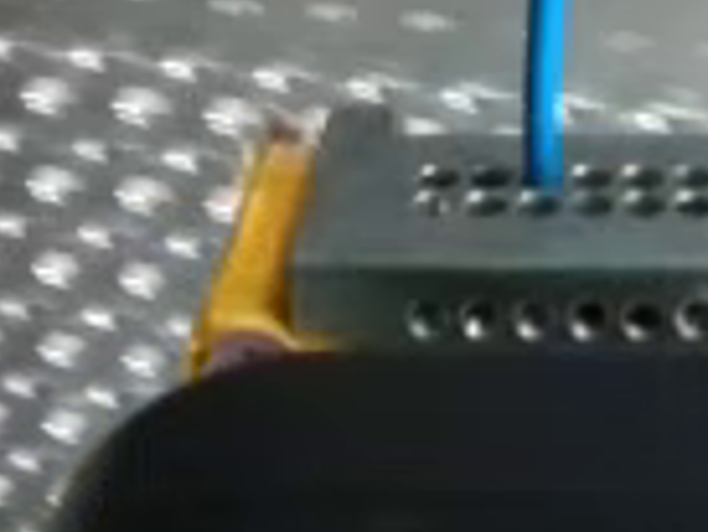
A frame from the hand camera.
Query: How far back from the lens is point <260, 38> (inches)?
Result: Point <260, 38> appears at a camera distance of 12.8 in.
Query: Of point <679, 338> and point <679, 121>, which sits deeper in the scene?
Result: As for point <679, 338> and point <679, 121>, the farther away is point <679, 121>.
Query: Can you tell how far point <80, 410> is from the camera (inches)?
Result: The camera is separated from point <80, 410> by 14.7 in.
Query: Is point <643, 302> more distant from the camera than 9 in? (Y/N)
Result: N
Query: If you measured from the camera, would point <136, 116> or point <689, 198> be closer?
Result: Of point <136, 116> and point <689, 198>, nearest the camera position is point <689, 198>.
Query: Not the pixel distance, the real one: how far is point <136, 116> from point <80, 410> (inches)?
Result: The estimated distance from point <80, 410> to point <136, 116> is 3.0 in.
